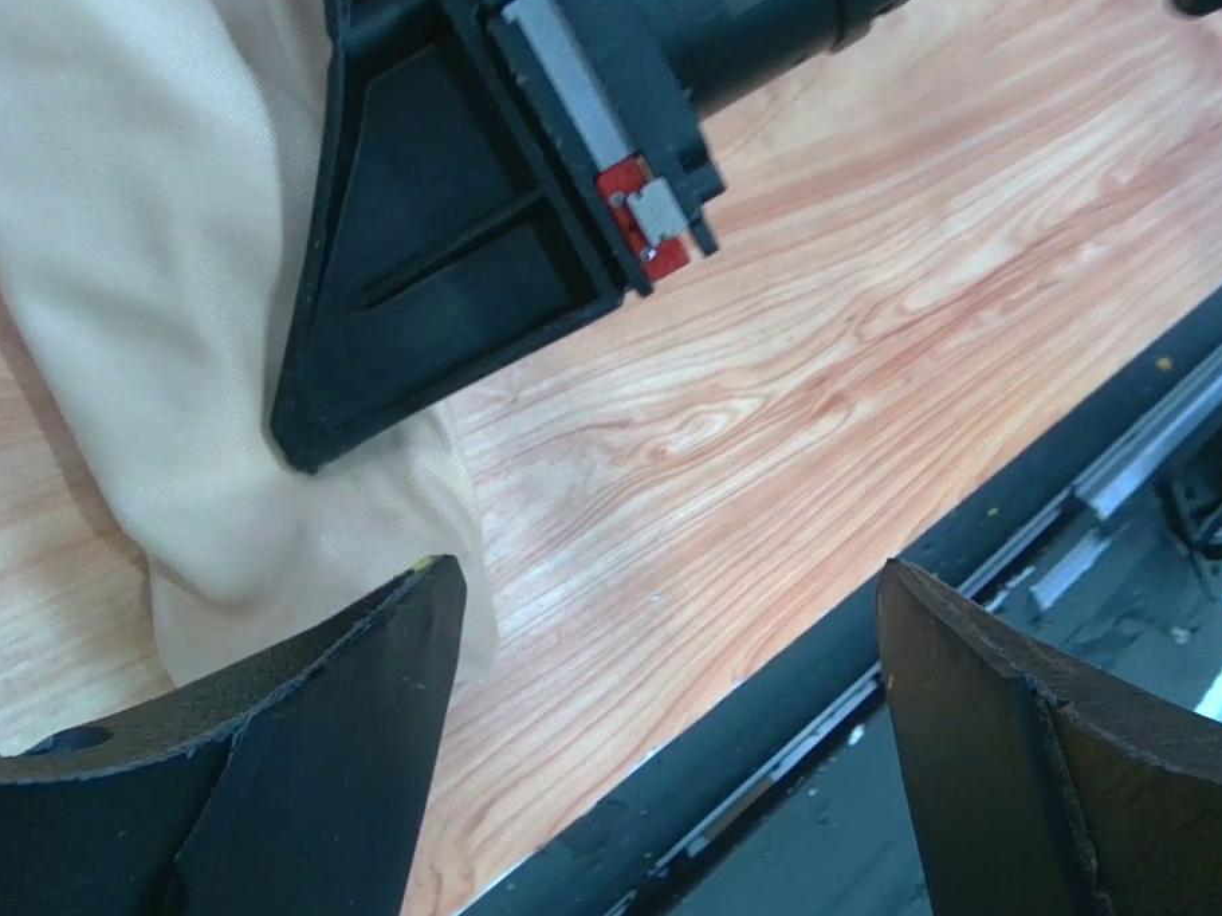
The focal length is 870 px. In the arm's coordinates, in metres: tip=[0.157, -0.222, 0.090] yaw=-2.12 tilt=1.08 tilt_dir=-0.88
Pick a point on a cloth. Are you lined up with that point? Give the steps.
Cloth: at (121, 105)
Spot straight below the gripper: (491, 579)
Gap right in the picture: about -0.087 m
Gap up in the picture: about 0.091 m
Picture right, in the arm's axes = (cos(yaw), sin(yaw)) = (cos(-2.12), sin(-2.12)) = (-0.522, -0.853)
Picture up, in the arm's axes = (-sin(yaw), cos(yaw)) = (0.853, -0.522)
Move = gap right * picture right + gap up * picture up = -0.087 * (-0.522, -0.853) + 0.091 * (0.853, -0.522) = (0.123, 0.027) m
New position = tip + move = (0.157, -0.222) + (0.123, 0.027) = (0.280, -0.195) m
Length of the move = sqrt(0.123^2 + 0.027^2) = 0.126 m
Lined up (within 0.02 m)? 0.126 >= 0.02, so no
